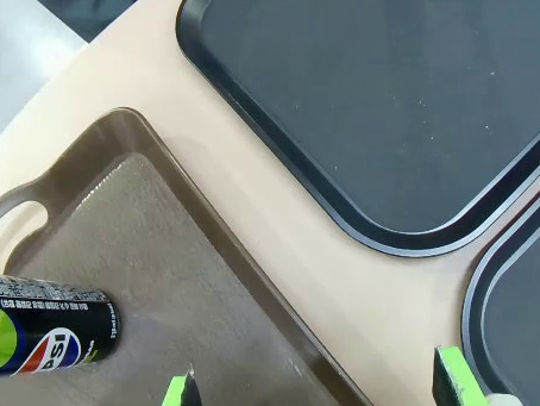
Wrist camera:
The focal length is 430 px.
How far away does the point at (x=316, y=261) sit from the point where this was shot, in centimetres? 24.5 centimetres.
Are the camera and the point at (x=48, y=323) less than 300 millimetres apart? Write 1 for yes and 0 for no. 1
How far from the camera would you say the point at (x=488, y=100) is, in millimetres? 239 millimetres.
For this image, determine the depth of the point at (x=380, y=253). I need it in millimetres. 238 millimetres.
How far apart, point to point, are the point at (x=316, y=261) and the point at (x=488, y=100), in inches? 5.7 inches.
